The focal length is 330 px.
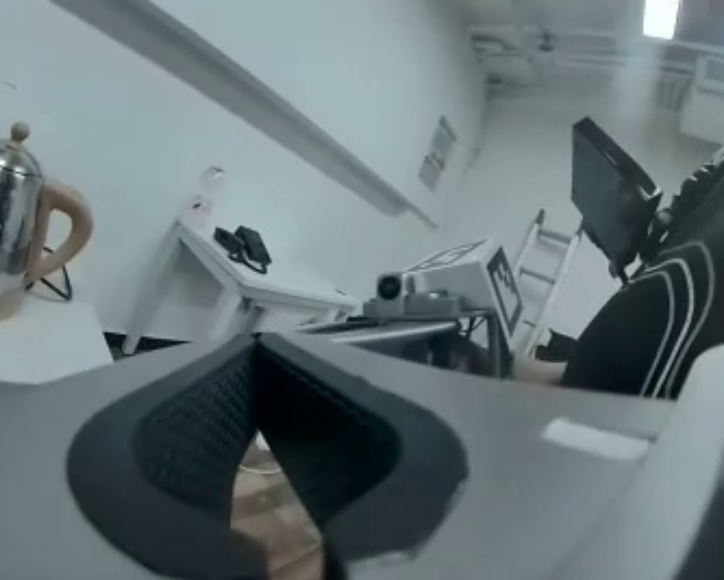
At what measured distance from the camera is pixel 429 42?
1858 mm

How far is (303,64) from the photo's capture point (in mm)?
1212

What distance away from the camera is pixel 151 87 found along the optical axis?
89.2 centimetres

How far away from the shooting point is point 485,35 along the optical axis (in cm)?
219.8

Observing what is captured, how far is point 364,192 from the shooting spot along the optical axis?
2.17m

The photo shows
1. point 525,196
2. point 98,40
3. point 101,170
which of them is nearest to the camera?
point 98,40

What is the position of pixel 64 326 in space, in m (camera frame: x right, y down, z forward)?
(-0.386, 0.081, 0.339)

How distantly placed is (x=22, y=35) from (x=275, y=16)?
99.6 cm

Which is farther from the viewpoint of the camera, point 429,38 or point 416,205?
point 416,205

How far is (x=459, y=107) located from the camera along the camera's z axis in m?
2.51

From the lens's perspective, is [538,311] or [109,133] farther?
[538,311]

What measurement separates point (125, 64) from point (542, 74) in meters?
3.28

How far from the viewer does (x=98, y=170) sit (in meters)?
0.91

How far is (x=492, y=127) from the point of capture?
2.98m

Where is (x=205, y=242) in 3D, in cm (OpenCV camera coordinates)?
(-59.8, -16.4, 117.0)

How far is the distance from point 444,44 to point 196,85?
6.235ft

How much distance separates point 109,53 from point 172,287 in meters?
1.11

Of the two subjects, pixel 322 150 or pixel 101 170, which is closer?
pixel 101 170

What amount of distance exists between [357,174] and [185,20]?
55.81 inches

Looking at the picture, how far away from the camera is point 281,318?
2106 mm

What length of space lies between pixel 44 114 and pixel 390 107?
71.22 inches

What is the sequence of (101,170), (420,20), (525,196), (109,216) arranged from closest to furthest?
(101,170)
(109,216)
(420,20)
(525,196)

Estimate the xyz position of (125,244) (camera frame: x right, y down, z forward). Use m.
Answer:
(-0.982, -0.139, 1.145)
